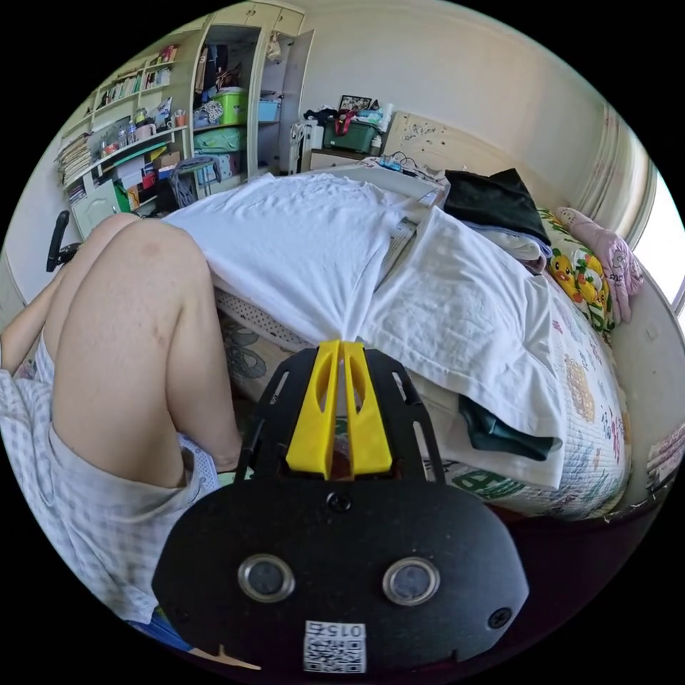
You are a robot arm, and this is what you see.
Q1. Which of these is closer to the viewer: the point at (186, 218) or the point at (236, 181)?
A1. The point at (186, 218) is the nearer one.

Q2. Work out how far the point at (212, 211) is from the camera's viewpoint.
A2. Somewhere near 60.2 cm.

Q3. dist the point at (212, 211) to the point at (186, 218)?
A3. They're about 11.4 cm apart.

